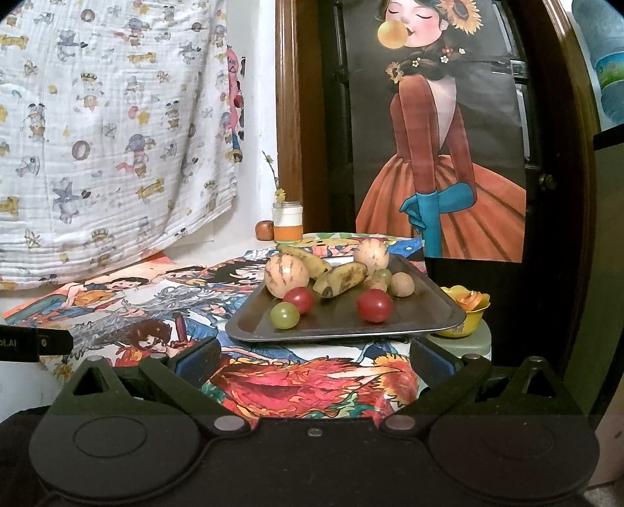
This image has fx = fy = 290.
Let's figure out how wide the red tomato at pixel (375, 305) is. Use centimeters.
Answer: Around 3.1 centimeters across.
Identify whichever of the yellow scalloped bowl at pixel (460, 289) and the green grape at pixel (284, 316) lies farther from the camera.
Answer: That's the yellow scalloped bowl.
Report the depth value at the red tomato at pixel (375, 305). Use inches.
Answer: 9.8 inches, roughly.
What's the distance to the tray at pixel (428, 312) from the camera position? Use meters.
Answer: The camera is 0.263 meters from the tray at pixel (428, 312).
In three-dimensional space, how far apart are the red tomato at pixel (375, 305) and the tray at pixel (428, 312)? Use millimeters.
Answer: It's about 58 millimeters.
